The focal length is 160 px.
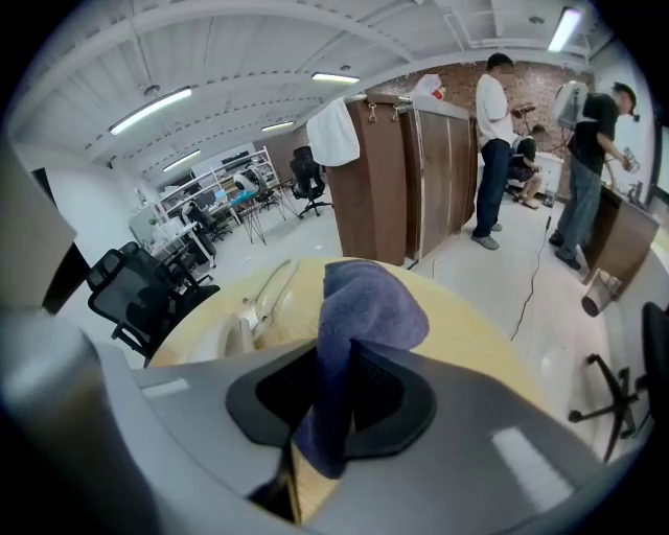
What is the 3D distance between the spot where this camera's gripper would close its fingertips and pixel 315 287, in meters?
0.141

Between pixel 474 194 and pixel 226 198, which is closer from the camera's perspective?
pixel 474 194

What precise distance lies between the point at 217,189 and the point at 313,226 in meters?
3.912

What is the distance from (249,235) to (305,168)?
65.83 inches

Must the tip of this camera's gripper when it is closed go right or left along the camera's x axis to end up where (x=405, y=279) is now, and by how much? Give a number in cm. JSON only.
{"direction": "right", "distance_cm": 10.4}

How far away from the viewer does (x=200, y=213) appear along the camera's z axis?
2.719 meters

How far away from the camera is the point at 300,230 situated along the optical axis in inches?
92.40

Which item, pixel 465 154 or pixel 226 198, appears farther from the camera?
pixel 226 198

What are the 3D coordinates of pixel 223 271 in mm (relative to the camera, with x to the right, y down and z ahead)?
(-1639, 150, 1983)

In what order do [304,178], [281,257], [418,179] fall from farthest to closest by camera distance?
[304,178] → [281,257] → [418,179]

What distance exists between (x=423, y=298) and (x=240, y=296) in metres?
0.312

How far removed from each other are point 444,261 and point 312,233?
5.416 ft

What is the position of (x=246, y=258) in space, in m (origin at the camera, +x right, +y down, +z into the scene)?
(-1.304, -0.032, 2.084)

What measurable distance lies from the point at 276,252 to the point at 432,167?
1.886 meters

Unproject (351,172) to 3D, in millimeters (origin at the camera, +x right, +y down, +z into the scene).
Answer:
(63, -366, 603)

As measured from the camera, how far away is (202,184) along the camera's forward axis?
3.604 m

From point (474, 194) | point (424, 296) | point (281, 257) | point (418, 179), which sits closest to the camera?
point (424, 296)

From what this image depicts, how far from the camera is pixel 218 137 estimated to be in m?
3.186

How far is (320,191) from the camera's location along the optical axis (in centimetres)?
253.5

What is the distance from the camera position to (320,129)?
0.531 metres

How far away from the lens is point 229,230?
3.527 meters

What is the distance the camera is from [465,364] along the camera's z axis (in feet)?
0.349

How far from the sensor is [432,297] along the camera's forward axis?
6.87 inches

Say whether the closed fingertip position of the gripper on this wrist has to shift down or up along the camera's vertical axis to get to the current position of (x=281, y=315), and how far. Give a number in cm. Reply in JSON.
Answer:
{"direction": "down", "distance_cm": 2.8}

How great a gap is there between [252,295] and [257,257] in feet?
6.507

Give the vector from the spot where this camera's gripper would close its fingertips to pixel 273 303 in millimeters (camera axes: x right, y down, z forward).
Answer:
(-93, 15, 128)

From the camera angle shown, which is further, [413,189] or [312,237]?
[312,237]
